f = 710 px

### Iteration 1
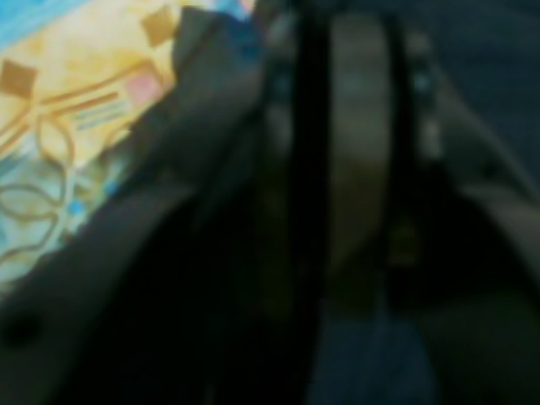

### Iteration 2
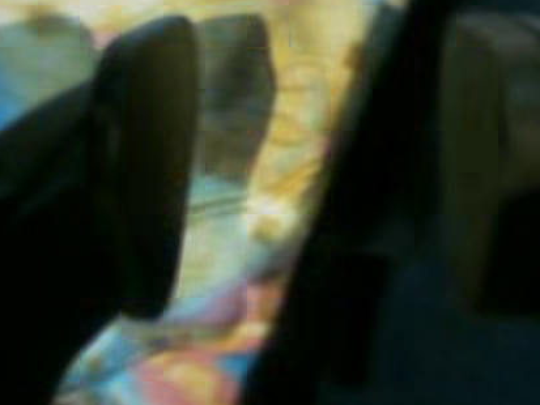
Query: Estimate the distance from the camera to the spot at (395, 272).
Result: approximately 185 millimeters
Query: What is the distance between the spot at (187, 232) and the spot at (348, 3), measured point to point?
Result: approximately 72 millimeters
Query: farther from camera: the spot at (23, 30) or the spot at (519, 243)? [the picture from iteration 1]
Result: the spot at (23, 30)
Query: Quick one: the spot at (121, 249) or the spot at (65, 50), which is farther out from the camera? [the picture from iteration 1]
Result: the spot at (65, 50)
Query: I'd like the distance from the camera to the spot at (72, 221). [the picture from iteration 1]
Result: approximately 166 millimeters
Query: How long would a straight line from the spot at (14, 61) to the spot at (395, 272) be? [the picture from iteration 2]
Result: approximately 105 millimeters
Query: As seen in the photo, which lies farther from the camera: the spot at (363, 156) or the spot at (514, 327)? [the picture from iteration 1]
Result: the spot at (363, 156)
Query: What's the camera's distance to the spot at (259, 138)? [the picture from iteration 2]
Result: approximately 183 millimeters
